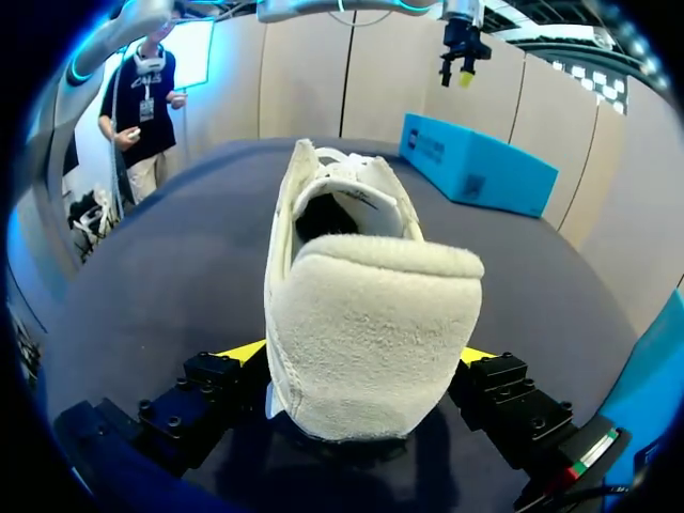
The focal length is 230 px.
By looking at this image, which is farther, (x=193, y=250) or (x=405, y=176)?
(x=405, y=176)

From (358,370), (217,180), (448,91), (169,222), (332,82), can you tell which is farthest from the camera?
(448,91)

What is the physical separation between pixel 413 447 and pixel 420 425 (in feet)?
0.050

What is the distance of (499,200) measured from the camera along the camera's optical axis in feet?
1.266

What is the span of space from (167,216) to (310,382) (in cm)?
36.5

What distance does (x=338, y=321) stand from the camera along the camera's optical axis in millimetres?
56

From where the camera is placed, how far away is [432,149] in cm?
43.4

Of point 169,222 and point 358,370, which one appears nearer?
point 358,370

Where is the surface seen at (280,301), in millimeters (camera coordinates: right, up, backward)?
(-21, -11, -60)

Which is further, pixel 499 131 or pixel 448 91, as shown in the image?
pixel 499 131

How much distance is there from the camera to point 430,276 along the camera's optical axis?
56mm

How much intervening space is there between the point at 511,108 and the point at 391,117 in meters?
1.141

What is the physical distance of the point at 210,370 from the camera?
63 mm

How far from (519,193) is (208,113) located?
83.02 inches

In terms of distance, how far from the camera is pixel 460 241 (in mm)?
277

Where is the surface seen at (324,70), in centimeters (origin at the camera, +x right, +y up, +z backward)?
(-22.9, 134.9, -113.3)

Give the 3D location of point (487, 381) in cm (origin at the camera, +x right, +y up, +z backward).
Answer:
(4.8, -4.3, -6.4)

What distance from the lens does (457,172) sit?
35.6 centimetres

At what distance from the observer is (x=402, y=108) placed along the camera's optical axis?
1.389m

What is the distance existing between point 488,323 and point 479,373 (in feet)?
0.420

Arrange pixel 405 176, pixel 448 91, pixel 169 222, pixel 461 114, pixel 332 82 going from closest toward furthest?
pixel 169 222, pixel 405 176, pixel 332 82, pixel 448 91, pixel 461 114

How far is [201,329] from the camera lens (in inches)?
5.45

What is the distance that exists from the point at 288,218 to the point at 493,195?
1.412 feet
